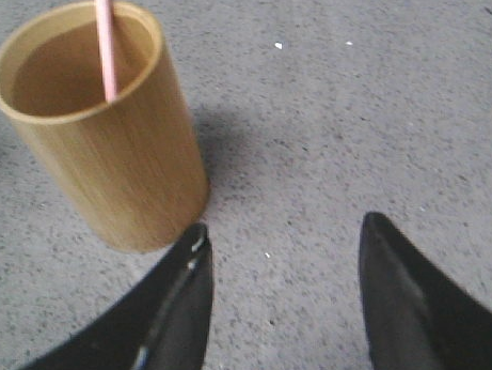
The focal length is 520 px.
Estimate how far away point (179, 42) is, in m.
0.442
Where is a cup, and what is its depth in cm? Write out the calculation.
Pixel: (125, 158)
Endpoints: (48, 169), (175, 75)
Apparent size = √((175 − 48)² + (169 − 75)²) = 158 px
Real size ≈ 7.4 cm
Distance = focal length × real size ÷ apparent size = 520 × 7.4 ÷ 158 = 24.4 cm
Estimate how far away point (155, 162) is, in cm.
26.2
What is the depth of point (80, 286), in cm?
30.9
